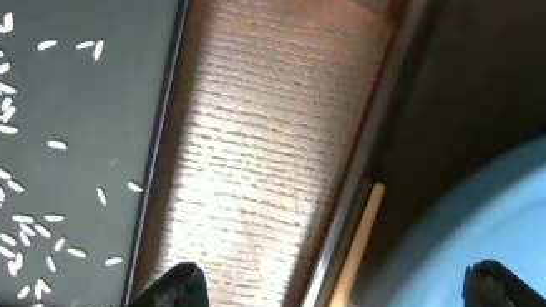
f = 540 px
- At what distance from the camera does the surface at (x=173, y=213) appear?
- That's 21.7cm.
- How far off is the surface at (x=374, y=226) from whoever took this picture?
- About 21.3cm.
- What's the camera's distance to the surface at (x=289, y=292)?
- The depth is 22.8cm.
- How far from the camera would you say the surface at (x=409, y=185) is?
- I'd estimate 20.7cm.
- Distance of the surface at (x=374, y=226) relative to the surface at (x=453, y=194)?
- ~3.4cm
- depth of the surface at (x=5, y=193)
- I'd estimate 21.2cm.
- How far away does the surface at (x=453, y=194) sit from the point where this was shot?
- 20.5cm from the camera.
